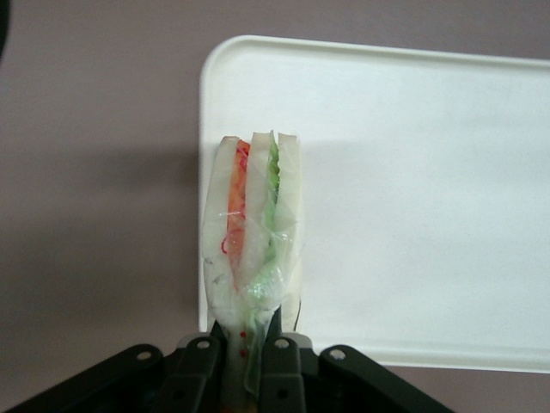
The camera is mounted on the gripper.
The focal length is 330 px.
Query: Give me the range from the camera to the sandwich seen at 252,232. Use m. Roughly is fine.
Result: 0.13 m
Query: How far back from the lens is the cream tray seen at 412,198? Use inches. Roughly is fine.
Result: 11 in
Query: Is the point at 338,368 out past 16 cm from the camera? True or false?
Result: False
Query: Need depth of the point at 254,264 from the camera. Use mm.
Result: 124 mm
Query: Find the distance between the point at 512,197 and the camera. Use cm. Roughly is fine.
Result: 28 cm
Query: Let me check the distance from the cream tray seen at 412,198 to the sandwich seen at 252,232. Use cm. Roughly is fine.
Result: 19 cm
